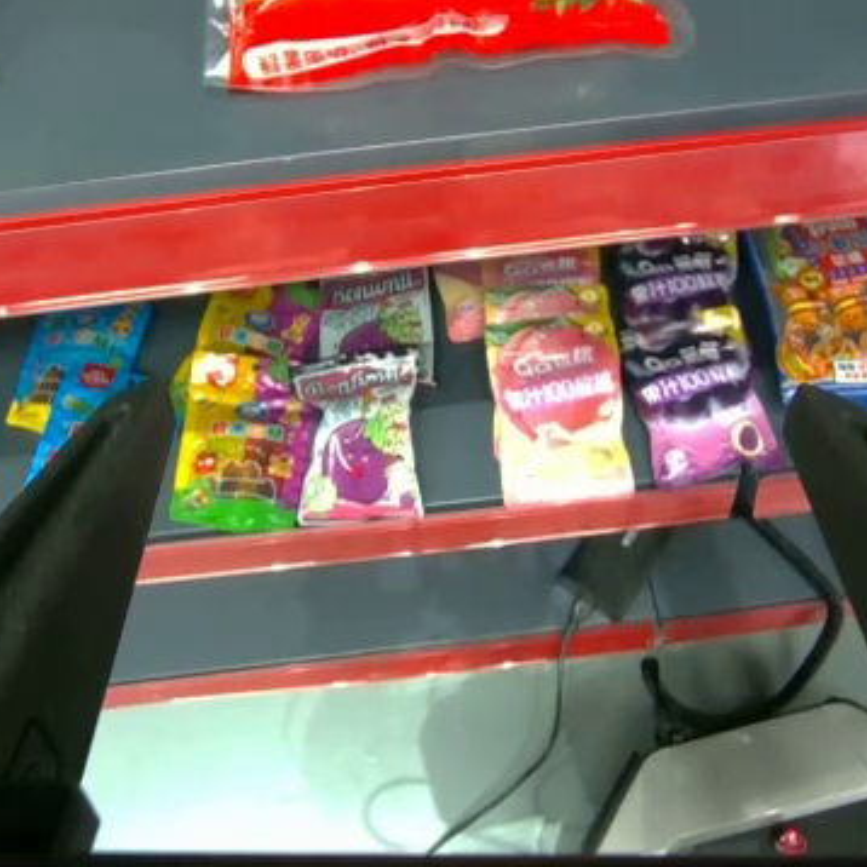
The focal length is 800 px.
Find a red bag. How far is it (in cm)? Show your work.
Pixel: (306, 42)
Opposite edges: (221, 43), (674, 43)
Apparent size = 674 − 221 = 453 px
Actual size ≈ 18.3 cm
Distance = focal length × actual size ÷ apparent size = 800 × 18.3 ÷ 453 = 32.3 cm
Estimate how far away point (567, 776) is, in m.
1.047
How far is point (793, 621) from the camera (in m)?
1.053
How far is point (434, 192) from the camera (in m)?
0.308
